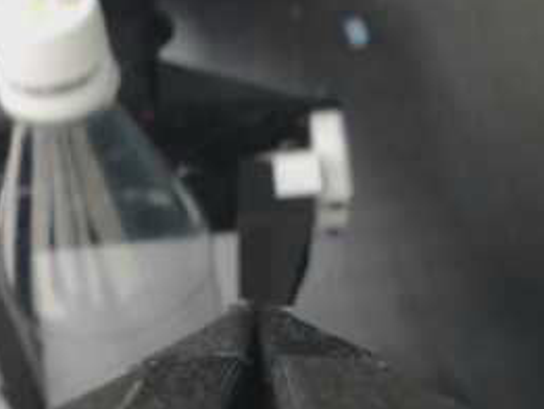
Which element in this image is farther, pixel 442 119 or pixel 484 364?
pixel 442 119

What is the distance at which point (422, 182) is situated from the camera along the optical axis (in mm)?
610

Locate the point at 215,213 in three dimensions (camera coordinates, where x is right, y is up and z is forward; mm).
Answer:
(-19, -3, 460)

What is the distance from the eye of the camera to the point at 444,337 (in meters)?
0.535

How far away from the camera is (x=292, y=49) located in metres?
0.704

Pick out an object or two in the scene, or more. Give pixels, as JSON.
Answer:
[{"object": "bottle", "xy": [90, 224]}]

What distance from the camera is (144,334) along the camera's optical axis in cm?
39.1

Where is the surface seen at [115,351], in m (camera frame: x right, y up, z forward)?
(-0.045, -0.043, 0.391)

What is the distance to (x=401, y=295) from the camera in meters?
0.556

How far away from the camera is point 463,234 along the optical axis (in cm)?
58.0

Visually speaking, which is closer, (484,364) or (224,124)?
(224,124)

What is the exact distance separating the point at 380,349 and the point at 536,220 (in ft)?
0.325

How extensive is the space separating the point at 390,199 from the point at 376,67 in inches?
4.03

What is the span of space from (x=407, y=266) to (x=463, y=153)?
0.079m

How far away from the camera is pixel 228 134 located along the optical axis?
44.7cm

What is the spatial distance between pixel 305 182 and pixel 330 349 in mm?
311

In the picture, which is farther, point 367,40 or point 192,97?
point 367,40

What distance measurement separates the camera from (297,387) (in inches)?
4.68
